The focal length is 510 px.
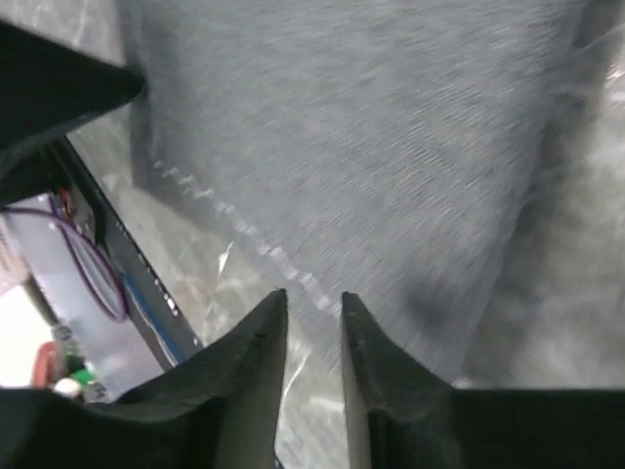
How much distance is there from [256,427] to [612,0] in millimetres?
120

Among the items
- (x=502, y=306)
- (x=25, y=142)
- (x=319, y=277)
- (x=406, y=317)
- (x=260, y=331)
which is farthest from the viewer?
(x=25, y=142)

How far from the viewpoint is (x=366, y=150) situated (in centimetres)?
18.0

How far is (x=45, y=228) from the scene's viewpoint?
0.691 m

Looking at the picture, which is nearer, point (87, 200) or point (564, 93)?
point (564, 93)

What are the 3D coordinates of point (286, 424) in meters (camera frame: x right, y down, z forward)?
(-0.017, 0.126, 0.336)

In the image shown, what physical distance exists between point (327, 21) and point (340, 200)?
0.066 meters

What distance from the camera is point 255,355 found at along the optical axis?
98 millimetres

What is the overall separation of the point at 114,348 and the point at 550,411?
0.686 m

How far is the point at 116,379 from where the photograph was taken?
28.58 inches

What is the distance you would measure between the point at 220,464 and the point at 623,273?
0.114m

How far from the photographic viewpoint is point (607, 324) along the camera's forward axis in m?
0.139

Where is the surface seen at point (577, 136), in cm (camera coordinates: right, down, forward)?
(6.8, -2.5, 12.6)

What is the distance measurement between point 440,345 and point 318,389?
111mm

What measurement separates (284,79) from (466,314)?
0.112 metres

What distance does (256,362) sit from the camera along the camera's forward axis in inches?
3.88

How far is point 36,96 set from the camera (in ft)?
0.845

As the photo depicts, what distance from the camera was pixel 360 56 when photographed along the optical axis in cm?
16.7

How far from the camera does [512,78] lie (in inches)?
5.25

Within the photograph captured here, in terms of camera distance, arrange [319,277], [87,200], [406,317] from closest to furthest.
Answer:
[406,317] < [319,277] < [87,200]

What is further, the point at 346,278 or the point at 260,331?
the point at 346,278

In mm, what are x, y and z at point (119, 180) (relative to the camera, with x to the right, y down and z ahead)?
(-151, -43, 404)

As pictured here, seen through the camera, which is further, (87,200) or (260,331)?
(87,200)
